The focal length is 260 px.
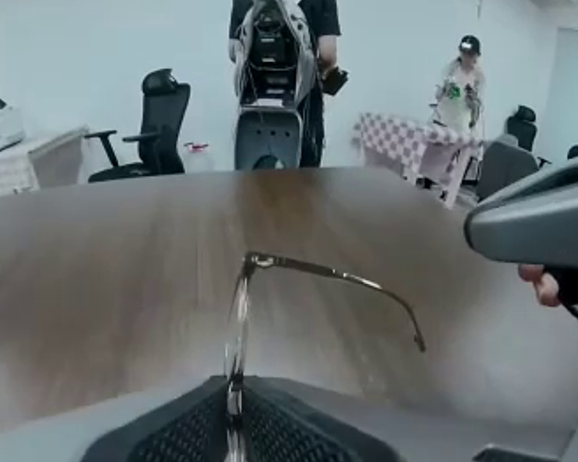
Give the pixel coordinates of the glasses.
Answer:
(240, 328)

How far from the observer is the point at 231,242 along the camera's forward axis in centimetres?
38.5

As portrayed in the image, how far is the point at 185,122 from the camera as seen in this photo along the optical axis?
2063 mm

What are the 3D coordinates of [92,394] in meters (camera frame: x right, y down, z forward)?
(-0.162, 0.142, 0.164)

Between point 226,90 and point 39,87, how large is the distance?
1.637 meters

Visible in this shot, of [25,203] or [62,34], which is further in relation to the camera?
[62,34]

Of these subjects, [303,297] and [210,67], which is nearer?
[303,297]

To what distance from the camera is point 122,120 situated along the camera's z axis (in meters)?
1.880

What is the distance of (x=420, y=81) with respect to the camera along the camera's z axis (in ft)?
8.195

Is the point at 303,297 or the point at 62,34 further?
the point at 62,34

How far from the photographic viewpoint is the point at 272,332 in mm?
257

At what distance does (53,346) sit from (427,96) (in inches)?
130.69

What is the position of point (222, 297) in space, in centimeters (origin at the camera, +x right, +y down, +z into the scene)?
(-7.4, 7.6, 29.0)

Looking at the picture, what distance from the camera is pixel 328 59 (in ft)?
3.363

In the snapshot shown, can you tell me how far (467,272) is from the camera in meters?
0.378

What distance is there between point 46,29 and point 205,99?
151.6 cm

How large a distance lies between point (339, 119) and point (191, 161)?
1425 millimetres

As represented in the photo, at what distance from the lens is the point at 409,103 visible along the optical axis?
2581 mm
